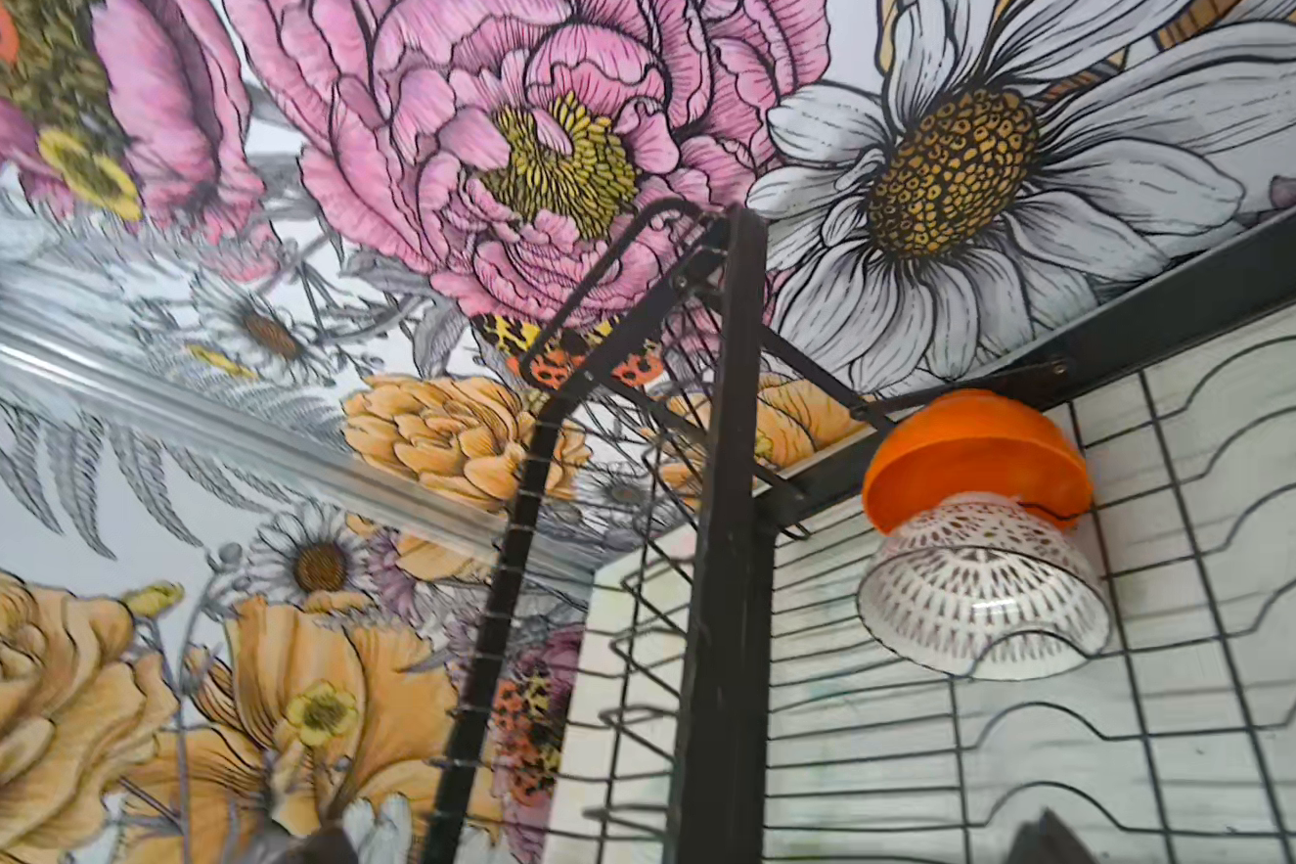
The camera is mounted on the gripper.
Prompt: If you stood beside the camera facing the same way as the lens, which side is the white black-lattice bowl seen at (978, 595) on, left or right?
Response: Right

Prompt: In a horizontally flipped, selfie-style version of this photo, is the orange bowl seen at (978, 440) on the left or right?
Response: Left

Prompt: Where should a robot be, right or left of the orange bowl seen at (978, 440), to push it away from the side edge of the picture it's nearest?
Response: Right

Prompt: Suppose two grippers wait at opposite side edges of the image. Which one, left or right, has the longer reach to the white black-lattice bowl seen at (978, 595)?
Response: Left

